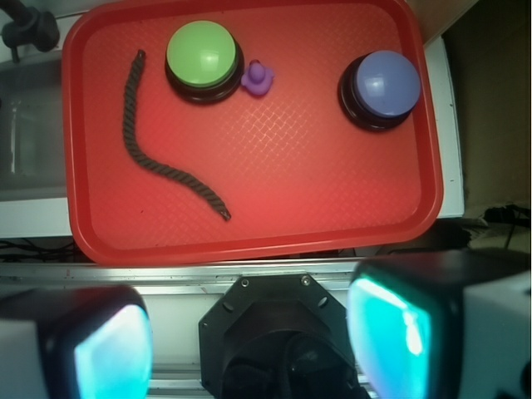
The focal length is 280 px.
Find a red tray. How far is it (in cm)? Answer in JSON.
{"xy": [332, 208], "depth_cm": 29.9}
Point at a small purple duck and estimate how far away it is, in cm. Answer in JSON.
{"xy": [258, 77], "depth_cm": 27.7}
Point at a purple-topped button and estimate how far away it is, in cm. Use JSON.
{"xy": [381, 86], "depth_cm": 27.3}
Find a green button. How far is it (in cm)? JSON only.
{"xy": [202, 55], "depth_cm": 26.4}
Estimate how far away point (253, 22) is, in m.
0.307
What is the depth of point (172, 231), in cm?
29.6
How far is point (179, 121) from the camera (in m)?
0.300
